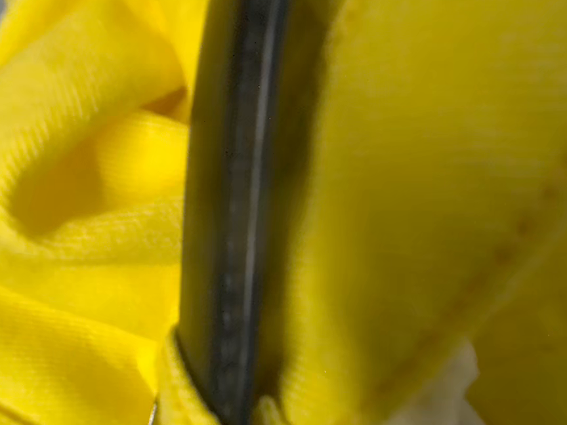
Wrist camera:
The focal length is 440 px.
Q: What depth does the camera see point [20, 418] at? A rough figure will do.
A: Point [20, 418] has a depth from the camera of 0.08 meters.
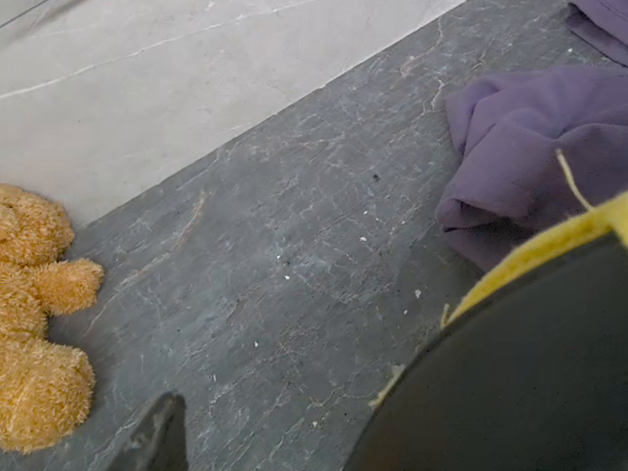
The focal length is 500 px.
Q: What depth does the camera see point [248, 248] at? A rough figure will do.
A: Point [248, 248] has a depth from the camera of 0.48 meters.
